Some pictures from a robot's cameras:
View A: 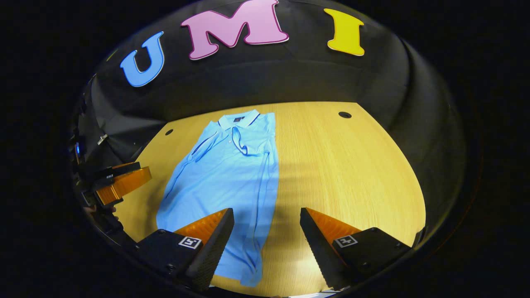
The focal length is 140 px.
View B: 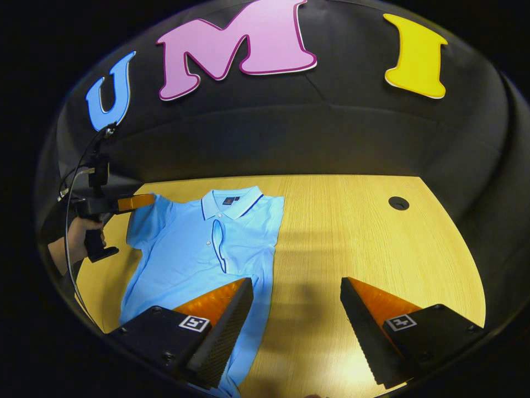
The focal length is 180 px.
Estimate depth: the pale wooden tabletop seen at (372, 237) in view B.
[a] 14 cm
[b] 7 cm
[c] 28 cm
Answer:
[c]
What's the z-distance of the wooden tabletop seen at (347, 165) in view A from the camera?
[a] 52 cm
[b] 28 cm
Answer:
[b]
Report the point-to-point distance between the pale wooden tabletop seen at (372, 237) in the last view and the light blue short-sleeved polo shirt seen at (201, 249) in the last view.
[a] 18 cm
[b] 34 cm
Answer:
[b]
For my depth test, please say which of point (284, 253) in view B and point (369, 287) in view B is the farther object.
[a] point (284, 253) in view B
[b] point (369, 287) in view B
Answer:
[a]
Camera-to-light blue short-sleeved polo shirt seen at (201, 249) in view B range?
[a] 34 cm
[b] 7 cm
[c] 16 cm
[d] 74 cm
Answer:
[a]
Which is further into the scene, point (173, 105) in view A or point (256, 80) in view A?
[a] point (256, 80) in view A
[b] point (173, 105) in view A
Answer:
[b]
